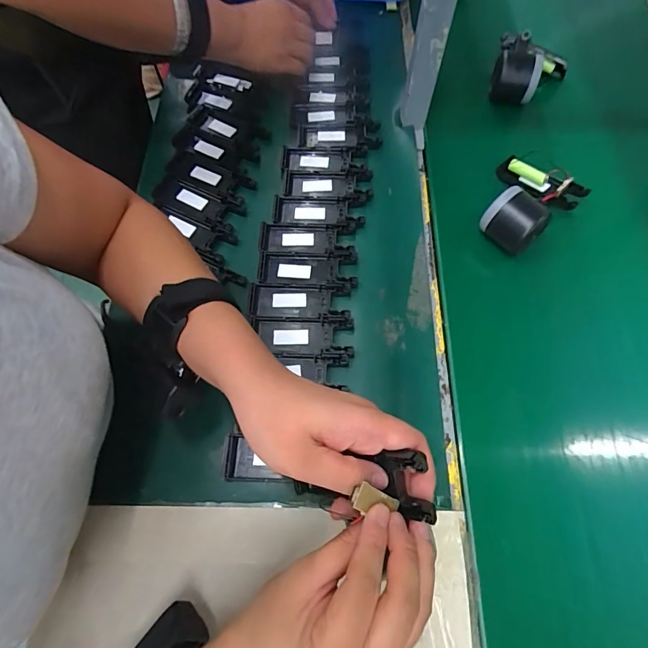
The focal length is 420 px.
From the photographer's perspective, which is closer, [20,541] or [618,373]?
[20,541]

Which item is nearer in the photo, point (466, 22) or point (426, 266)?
point (426, 266)

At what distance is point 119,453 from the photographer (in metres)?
0.375

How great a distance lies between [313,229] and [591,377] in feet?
1.882

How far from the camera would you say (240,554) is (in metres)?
0.349

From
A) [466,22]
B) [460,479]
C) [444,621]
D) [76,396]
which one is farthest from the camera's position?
[466,22]

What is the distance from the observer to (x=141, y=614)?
0.329 metres

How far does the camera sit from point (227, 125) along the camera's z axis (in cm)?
54.3

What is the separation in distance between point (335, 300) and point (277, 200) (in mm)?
150

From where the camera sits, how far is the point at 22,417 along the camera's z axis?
218 mm

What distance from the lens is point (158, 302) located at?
29.6 centimetres

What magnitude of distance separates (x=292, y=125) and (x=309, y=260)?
0.214m

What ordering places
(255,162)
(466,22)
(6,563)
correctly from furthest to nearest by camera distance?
1. (466,22)
2. (255,162)
3. (6,563)

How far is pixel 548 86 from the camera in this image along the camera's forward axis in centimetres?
64.0

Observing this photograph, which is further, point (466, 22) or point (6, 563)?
point (466, 22)

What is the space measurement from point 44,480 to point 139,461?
0.146 m

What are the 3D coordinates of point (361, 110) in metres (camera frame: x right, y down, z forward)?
(0.050, -0.282, 0.553)

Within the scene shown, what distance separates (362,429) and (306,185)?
0.352 m

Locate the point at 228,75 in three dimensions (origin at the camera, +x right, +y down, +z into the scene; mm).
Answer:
(-133, -346, 583)

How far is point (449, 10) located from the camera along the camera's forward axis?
428mm

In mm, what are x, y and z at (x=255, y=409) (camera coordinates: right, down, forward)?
(-40, 49, 242)

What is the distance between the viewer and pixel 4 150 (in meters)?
0.215

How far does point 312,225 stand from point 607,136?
0.452 meters
